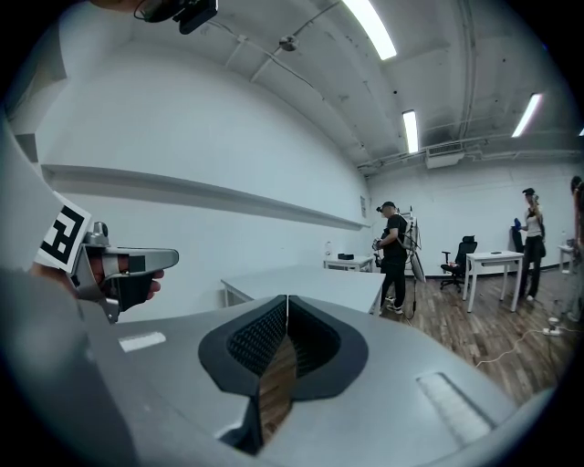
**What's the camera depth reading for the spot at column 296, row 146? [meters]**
1.65 m.

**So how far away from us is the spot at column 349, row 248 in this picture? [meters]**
2.69 m.

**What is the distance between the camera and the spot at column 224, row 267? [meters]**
1.07 m.

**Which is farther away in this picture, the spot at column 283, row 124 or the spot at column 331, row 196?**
The spot at column 331, row 196.

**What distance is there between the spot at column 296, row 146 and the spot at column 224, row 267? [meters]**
1.66 m.

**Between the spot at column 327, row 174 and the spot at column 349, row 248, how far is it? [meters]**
1.54 m.

